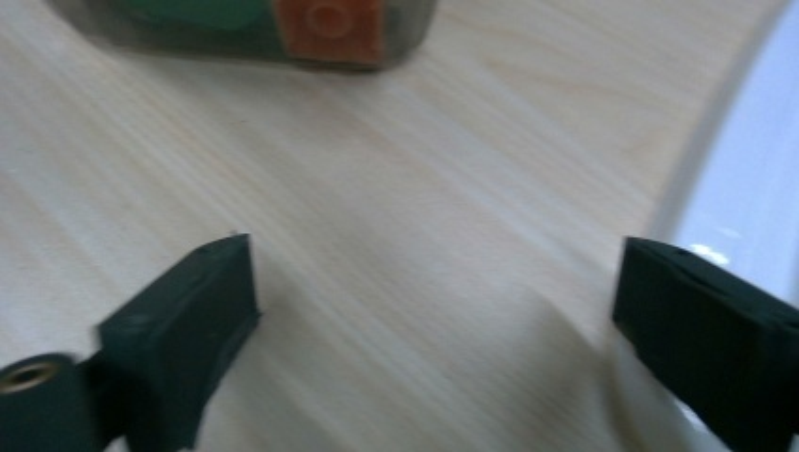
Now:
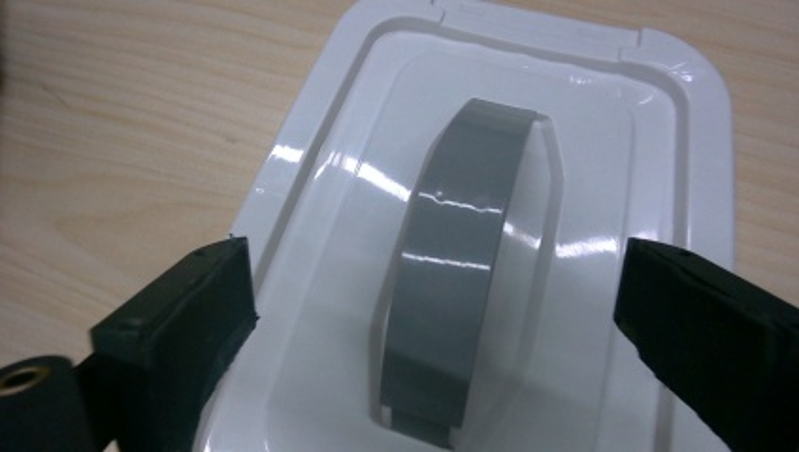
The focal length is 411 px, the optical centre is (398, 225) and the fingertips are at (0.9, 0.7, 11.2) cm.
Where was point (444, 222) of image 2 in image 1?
out of view
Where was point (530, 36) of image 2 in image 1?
out of view
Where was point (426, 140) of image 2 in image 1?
out of view
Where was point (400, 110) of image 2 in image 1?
out of view
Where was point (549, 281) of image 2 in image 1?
out of view
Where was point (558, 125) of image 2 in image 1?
out of view
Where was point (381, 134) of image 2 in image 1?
out of view
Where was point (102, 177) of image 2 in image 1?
[533, 41]
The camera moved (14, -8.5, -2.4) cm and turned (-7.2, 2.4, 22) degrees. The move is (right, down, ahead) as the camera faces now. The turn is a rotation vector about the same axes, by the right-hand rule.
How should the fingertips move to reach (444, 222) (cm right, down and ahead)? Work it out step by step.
In image 1: out of view, so can't triangulate
Estimated depth ≈ 11.4 cm
Right of the camera = (x - centre x) · depth / focal length = (444 - 398) · 11.4 / 411 = 1.3 cm
Down from the camera = (y - centre y) · depth / focal length = (222 - 225) · 11.4 / 411 = -0.1 cm
From the fingertips = (right, down, depth) - fingertips = (1.3, -0.1, 11.4) - (0.9, 0.7, 11.2) = (0.4, -0.8, 0.2) cm
If I closed now, would that point be between the fingertips? yes
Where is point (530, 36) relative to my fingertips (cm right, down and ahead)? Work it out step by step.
In image 1: out of view, so can't triangulate
Estimated depth ≈ 18.2 cm
Right of the camera = (x - centre x) · depth / focal length = (530 - 398) · 18.2 / 411 = 5.8 cm
Down from the camera = (y - centre y) · depth / focal length = (36 - 225) · 18.2 / 411 = -8.4 cm
From the fingertips = (right, down, depth) - fingertips = (5.8, -8.4, 18.2) - (0.9, 0.7, 11.2) = (4.9, -9.1, 7.0) cm
If I closed now, would that point be between the fingertips? no
